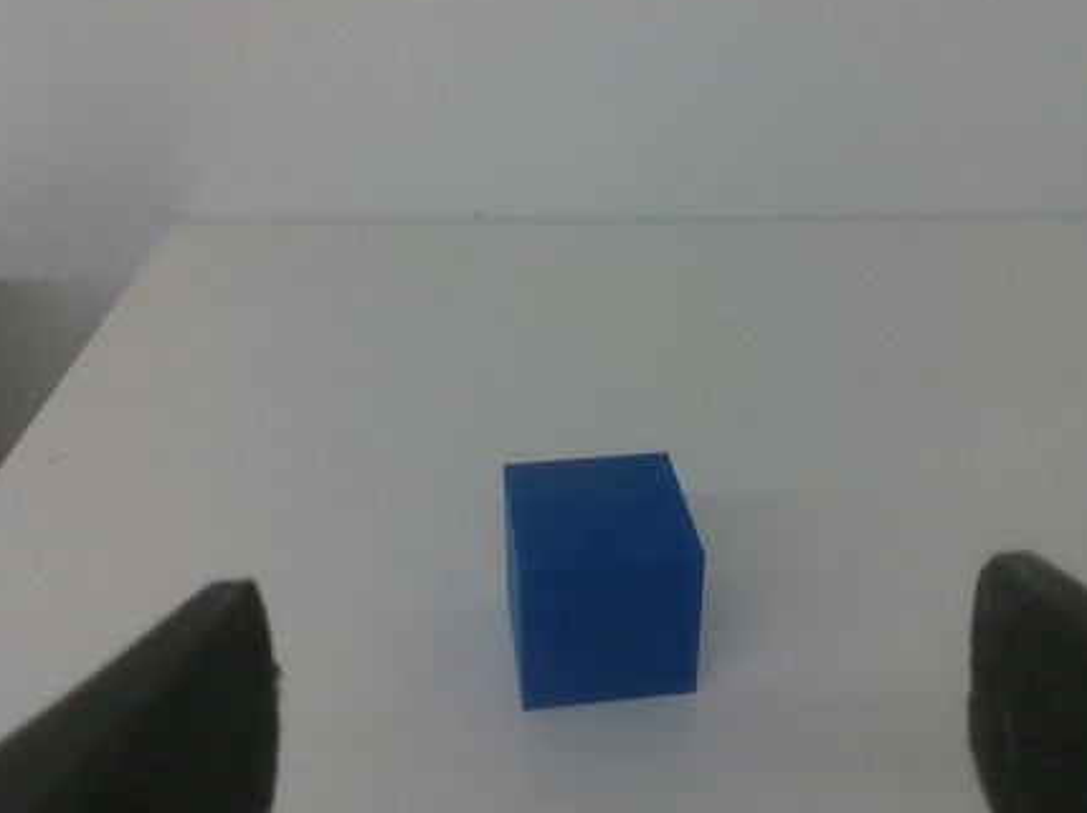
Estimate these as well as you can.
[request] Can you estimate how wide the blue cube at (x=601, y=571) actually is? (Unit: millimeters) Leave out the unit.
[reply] 53
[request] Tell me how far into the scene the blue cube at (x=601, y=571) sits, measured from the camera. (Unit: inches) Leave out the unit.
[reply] 12.0
